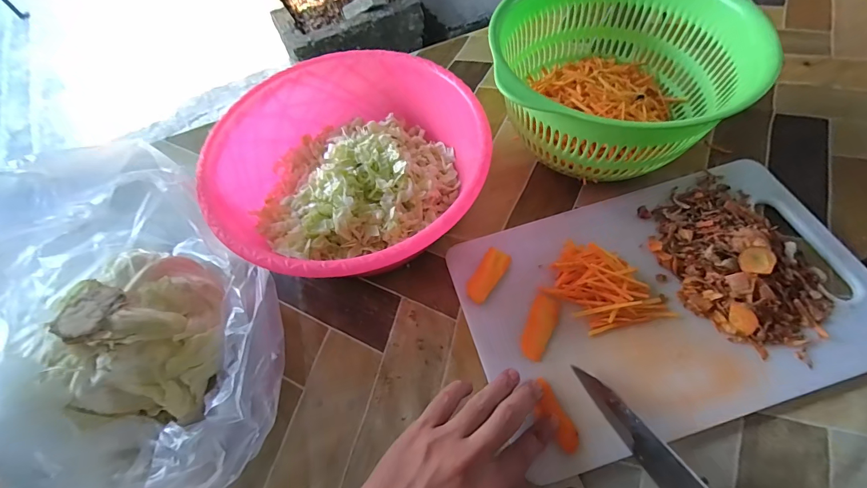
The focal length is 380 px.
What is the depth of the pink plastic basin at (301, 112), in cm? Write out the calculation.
Opposite edges: (198, 163), (490, 163)
Real span ≈ 27.7 cm
Span in the image = 490 - 198 = 292 px
Depth = focal length * real span / span in the image = 380 * 27.7 / 292 = 36.0 cm
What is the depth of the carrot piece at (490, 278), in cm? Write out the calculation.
Opposite edges: (503, 251), (472, 301)
Real span ≈ 5.2 cm
Span in the image = sqrt((503 - 472)^2 + (301 - 251)^2) = 59 px
Depth = focal length * real span / span in the image = 380 * 5.2 / 59 = 33.5 cm
